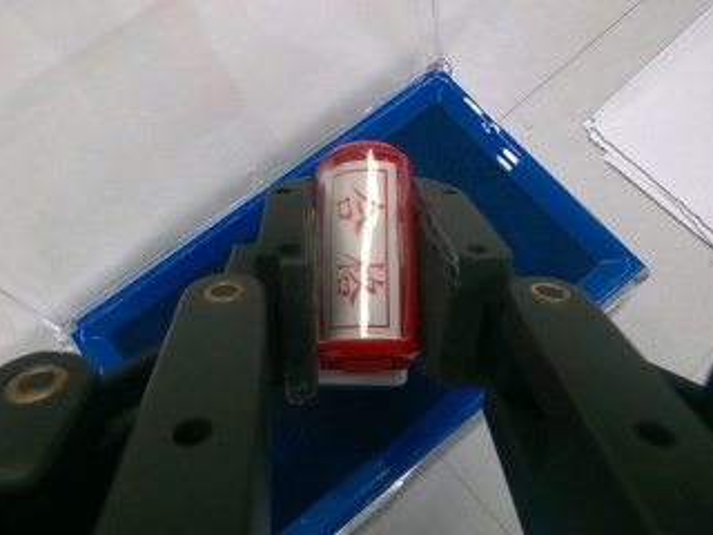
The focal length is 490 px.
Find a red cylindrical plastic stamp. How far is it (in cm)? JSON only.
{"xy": [364, 219], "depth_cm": 10.2}
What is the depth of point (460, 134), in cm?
14.4
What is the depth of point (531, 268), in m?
0.13
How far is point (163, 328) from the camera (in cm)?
13.1
